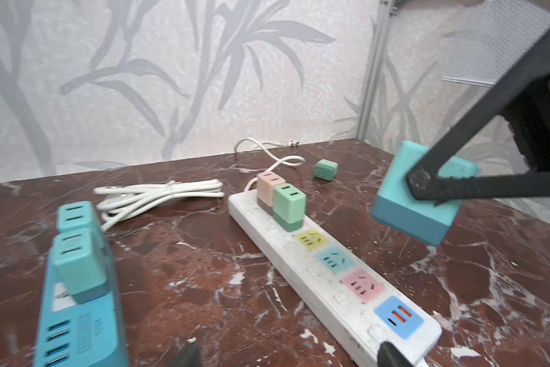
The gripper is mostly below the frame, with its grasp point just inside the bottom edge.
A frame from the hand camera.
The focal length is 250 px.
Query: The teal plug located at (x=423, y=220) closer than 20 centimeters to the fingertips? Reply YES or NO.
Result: YES
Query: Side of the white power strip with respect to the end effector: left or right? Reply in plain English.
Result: From what I can see, right.
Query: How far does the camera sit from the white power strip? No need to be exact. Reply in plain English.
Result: 23 centimeters.
